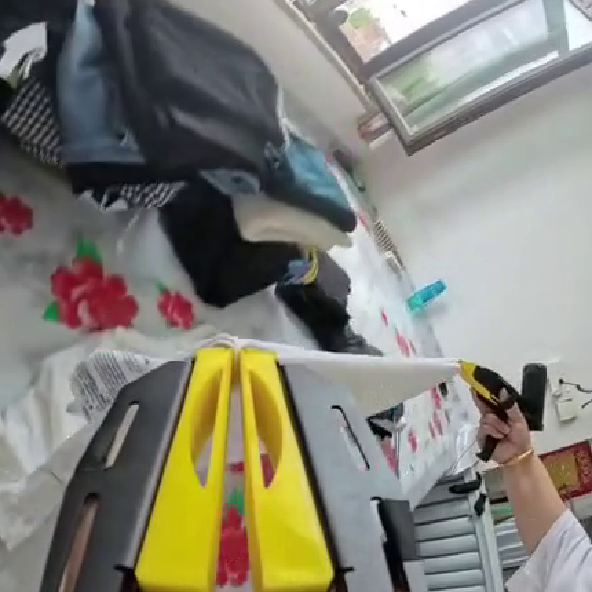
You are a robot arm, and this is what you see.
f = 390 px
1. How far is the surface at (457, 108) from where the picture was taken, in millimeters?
1838
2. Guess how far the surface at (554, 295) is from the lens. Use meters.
1.753
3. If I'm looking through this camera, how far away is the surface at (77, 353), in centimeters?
42.8
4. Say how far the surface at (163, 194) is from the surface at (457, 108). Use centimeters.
185.3
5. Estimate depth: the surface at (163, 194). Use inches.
21.7
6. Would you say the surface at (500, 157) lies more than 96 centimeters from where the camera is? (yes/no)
Yes
